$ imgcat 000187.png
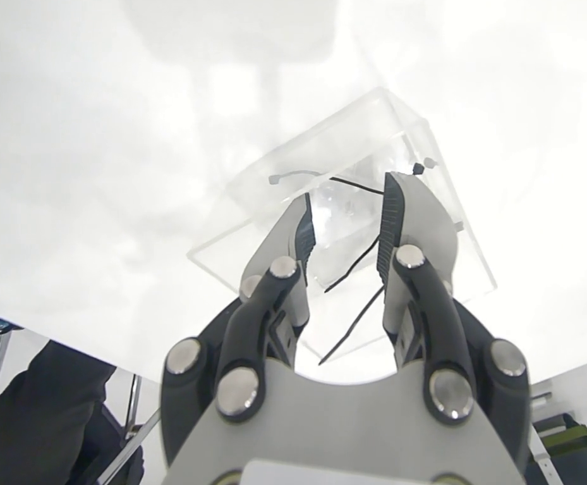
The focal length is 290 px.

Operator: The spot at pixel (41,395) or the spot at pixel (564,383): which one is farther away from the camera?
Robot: The spot at pixel (564,383).
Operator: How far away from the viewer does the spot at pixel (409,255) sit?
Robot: ~79 millimeters.
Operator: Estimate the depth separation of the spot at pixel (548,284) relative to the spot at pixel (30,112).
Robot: ~55 millimeters.
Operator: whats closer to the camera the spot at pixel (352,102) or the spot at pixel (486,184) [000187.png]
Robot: The spot at pixel (352,102).
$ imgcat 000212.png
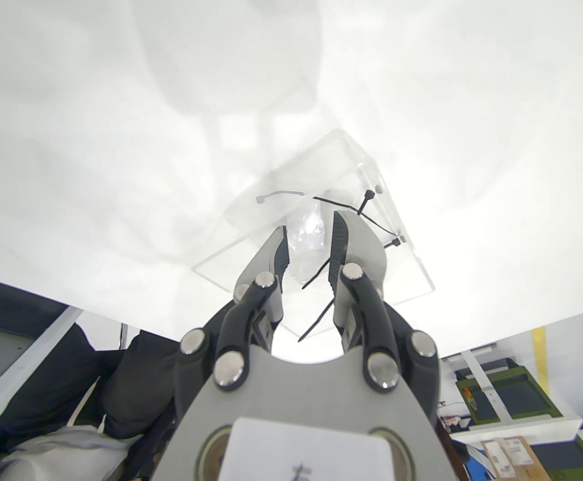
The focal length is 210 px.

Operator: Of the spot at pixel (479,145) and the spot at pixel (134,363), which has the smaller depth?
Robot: The spot at pixel (479,145).
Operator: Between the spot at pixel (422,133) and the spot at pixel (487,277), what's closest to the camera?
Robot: The spot at pixel (422,133).
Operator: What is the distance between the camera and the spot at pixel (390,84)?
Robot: ~91 millimeters.
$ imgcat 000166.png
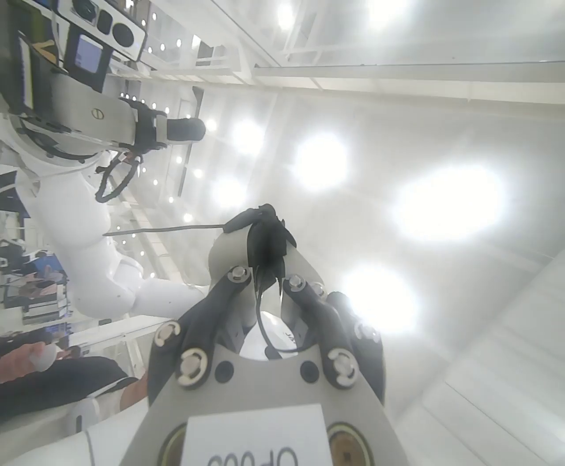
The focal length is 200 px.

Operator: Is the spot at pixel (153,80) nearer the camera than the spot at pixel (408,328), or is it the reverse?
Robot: The spot at pixel (408,328).
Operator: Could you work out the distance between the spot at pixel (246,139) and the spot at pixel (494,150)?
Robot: ~4663 millimeters.
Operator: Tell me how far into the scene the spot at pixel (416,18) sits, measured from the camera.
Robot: ~3150 millimeters.
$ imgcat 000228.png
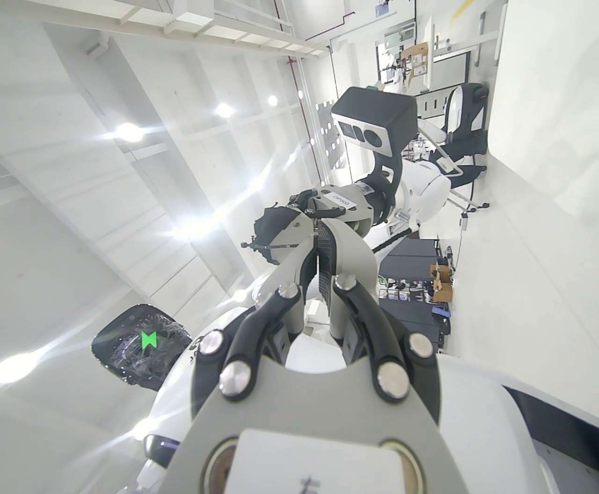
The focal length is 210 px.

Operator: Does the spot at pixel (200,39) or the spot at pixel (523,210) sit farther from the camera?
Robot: The spot at pixel (200,39).
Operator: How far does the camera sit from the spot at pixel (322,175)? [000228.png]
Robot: ~7718 millimeters.
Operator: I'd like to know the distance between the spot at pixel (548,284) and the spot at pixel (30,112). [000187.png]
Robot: ~297 millimeters.
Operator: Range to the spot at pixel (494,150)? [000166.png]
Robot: ~3145 millimeters.
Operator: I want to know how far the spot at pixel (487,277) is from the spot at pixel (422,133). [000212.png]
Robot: ~159 millimeters.
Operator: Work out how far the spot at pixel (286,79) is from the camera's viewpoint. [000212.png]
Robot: ~88 millimeters.
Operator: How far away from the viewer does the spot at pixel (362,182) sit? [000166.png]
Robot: ~4105 millimeters.
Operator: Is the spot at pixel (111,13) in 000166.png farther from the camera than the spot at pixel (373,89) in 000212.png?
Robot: Yes.
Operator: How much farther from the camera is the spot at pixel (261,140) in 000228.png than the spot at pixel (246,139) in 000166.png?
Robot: 828 millimeters.
